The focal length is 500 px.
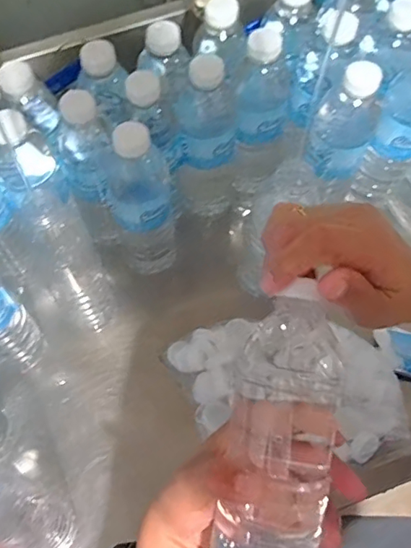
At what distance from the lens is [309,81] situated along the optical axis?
546mm

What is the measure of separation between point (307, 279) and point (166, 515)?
0.541 ft

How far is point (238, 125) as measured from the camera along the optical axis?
550 millimetres

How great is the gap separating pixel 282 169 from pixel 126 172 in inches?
9.29

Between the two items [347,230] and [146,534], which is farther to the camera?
[146,534]

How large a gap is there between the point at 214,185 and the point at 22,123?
0.845 feet

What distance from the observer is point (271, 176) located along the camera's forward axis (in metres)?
0.643

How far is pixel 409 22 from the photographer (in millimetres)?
514

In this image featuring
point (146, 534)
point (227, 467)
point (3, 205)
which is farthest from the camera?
point (3, 205)

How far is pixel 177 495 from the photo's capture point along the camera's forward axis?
0.924 feet

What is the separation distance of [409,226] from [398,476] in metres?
0.300

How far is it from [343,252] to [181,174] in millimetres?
367

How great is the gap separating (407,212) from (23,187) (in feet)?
1.509

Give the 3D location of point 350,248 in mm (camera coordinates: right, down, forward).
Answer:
(74, -12, 268)

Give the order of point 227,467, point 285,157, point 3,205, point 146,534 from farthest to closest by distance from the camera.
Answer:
point 285,157, point 3,205, point 146,534, point 227,467

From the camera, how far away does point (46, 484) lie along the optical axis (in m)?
0.493

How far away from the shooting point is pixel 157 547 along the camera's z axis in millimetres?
305

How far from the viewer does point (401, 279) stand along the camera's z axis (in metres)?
0.284

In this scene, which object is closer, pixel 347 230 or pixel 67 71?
pixel 347 230

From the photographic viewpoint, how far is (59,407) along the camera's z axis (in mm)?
534

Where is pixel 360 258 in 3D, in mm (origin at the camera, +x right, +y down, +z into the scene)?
(80, -7, 271)

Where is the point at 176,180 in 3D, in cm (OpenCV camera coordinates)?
(-3.5, -10.7, 60.6)
